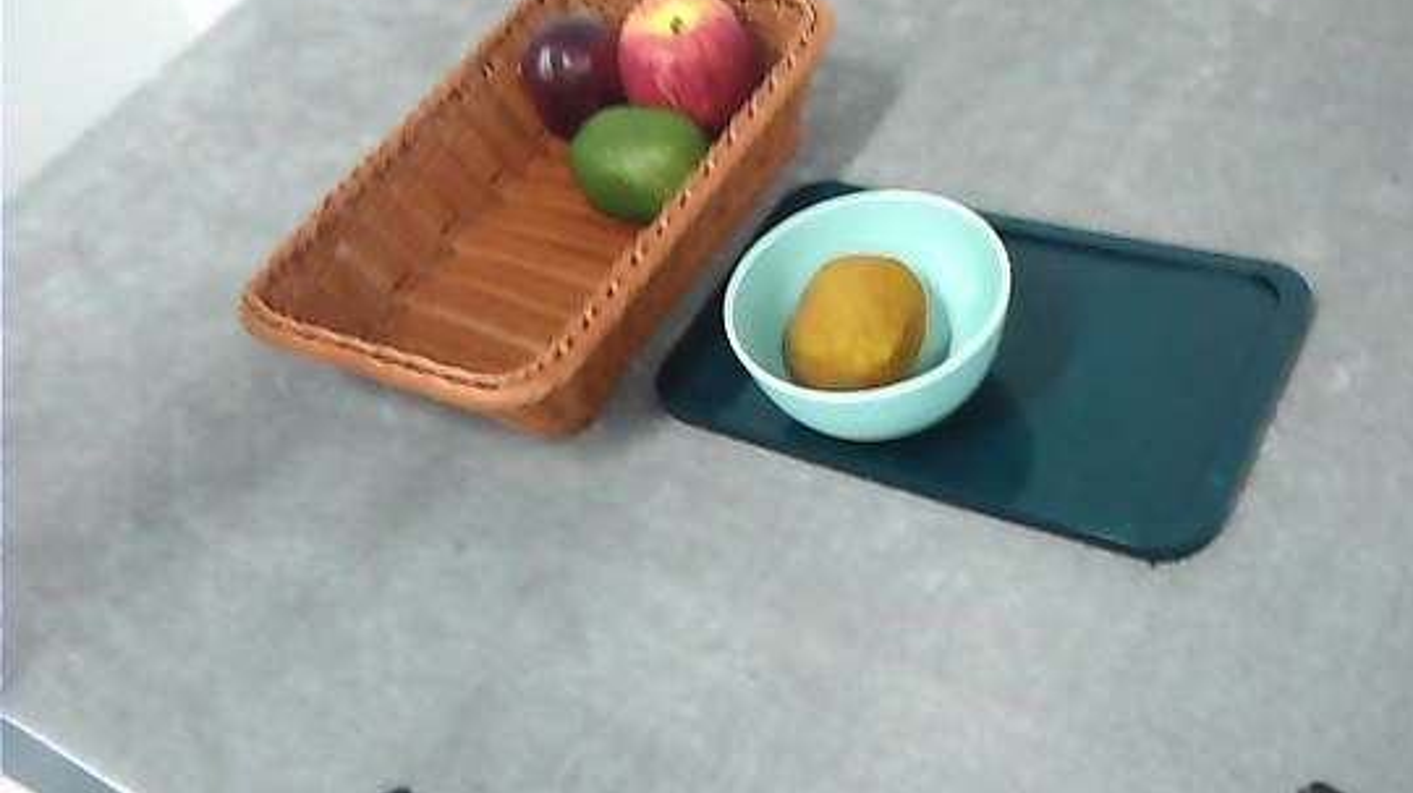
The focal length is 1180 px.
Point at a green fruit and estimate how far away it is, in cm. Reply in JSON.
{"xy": [634, 158], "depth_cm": 57.3}
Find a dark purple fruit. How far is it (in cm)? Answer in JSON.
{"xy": [569, 64], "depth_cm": 60.9}
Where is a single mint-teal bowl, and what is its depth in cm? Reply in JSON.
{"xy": [966, 341], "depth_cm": 50.6}
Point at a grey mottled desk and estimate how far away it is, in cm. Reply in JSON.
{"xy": [864, 705], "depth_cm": 44.7}
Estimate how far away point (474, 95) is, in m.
0.633
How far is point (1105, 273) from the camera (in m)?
0.546
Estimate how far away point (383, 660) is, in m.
0.499
